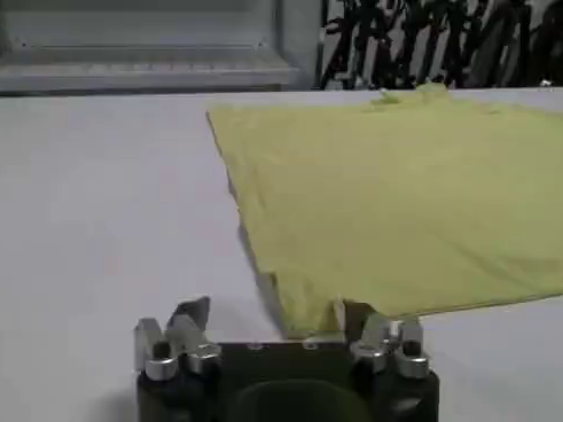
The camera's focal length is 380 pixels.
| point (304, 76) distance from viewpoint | 1.050 m |
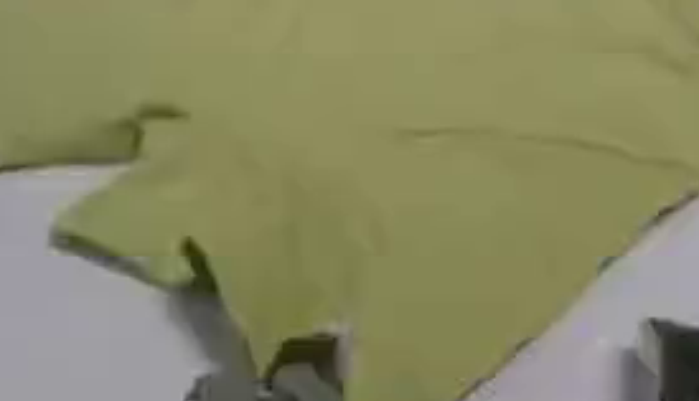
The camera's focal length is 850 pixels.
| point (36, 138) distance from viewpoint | 0.328 m |
